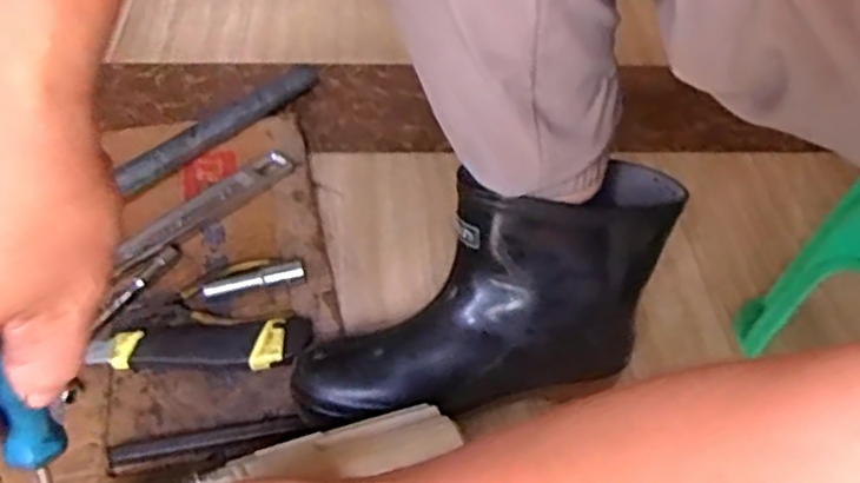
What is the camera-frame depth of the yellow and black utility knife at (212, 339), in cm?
57.6
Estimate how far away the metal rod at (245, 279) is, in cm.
62.9
